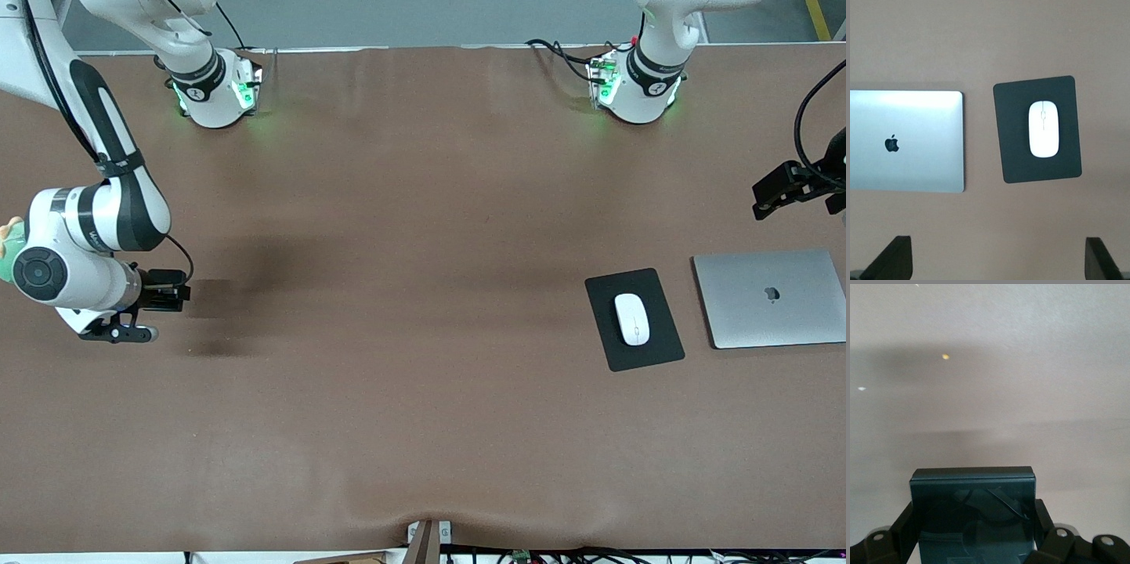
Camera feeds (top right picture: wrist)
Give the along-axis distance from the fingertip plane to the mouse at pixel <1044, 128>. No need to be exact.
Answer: About 0.42 m, forward only.
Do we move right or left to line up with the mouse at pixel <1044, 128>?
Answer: From what I can see, right.
